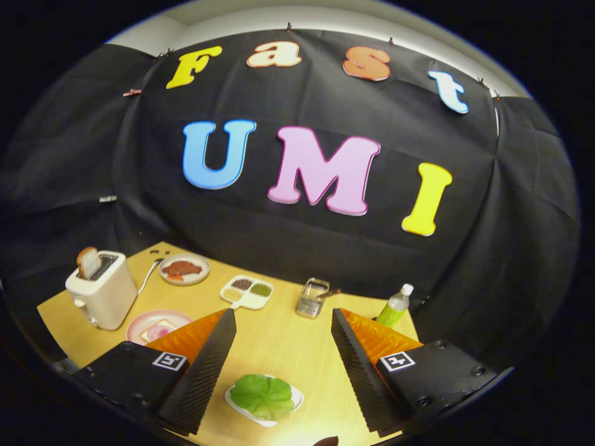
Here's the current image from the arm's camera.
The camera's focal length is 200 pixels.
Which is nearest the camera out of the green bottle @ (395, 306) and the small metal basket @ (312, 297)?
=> the green bottle
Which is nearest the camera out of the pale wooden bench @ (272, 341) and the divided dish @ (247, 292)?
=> the pale wooden bench
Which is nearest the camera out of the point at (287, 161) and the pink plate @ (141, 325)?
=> the pink plate @ (141, 325)
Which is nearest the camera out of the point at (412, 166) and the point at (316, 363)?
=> the point at (316, 363)
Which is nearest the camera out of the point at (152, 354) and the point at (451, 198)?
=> the point at (152, 354)
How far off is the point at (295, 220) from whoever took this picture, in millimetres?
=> 725 mm
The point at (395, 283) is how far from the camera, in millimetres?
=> 734 mm
